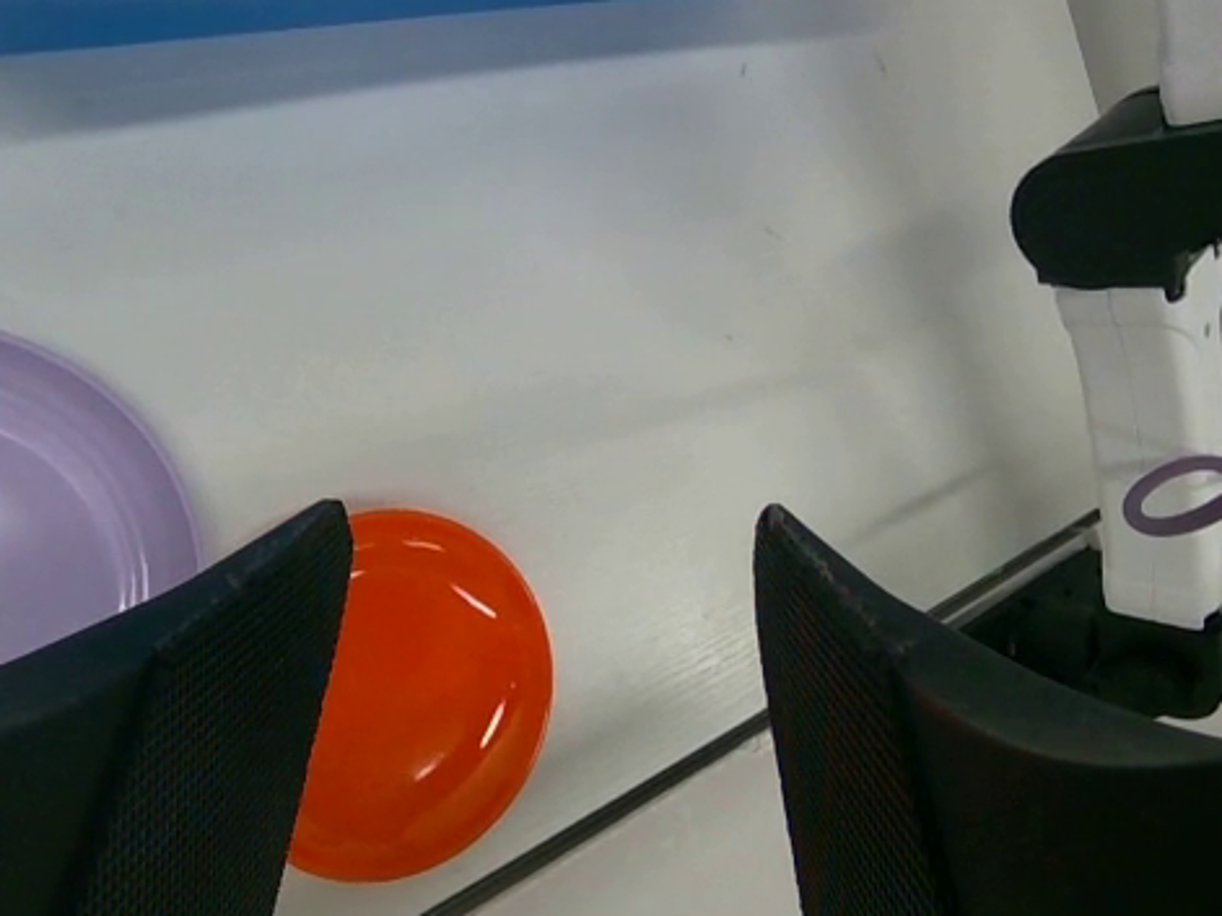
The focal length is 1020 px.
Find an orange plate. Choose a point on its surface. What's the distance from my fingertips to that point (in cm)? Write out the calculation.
Where the fingertips would meet: at (544, 518), depth: about 14.9 cm
Orange plate: at (419, 686), depth: about 43.9 cm
Ahead = object depth - fingertip depth = 43.9 - 14.9 = 29.0 cm
Right of the fingertips: about -6.6 cm
Down from the fingertips: about 10.5 cm
Total distance = sqrt(ahead^2 + right^2 + down^2) = sqrt(29.0^2 + (-6.6)^2 + 10.5^2) = 31.5 cm
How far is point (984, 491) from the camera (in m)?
0.66
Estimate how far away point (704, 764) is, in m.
0.52
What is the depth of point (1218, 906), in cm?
4.5
